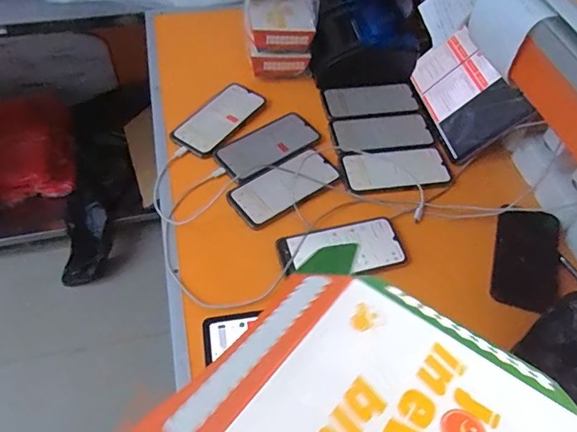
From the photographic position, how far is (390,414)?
177 millimetres

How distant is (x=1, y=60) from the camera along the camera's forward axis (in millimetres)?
1666

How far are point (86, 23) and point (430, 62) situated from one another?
0.743m

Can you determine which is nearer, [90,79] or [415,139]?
[415,139]

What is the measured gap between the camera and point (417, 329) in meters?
0.207

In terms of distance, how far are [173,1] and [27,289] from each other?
42.95 inches

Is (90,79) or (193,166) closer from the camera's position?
(193,166)

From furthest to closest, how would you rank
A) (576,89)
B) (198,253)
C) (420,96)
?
(420,96), (198,253), (576,89)

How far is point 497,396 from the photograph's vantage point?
18.8 centimetres

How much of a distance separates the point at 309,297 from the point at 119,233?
1.439 metres

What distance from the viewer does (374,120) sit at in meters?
0.798

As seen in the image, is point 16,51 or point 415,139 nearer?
point 415,139

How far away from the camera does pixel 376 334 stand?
0.203 m

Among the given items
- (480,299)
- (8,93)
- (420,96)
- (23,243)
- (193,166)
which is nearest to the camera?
(480,299)

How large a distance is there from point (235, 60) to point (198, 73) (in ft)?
0.273

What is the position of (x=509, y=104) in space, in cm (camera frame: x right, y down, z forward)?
(33.3, -16.7, 71.2)

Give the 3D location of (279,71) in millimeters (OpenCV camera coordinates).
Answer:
(-17, -259, 847)

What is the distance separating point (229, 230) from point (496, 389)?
0.513m

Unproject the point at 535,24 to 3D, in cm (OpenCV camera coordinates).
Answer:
(23.4, -18.1, 44.8)

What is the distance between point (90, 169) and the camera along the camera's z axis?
1.572 metres

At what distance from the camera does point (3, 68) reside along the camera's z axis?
170.5 cm

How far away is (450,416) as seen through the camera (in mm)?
179

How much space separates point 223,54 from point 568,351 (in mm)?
810
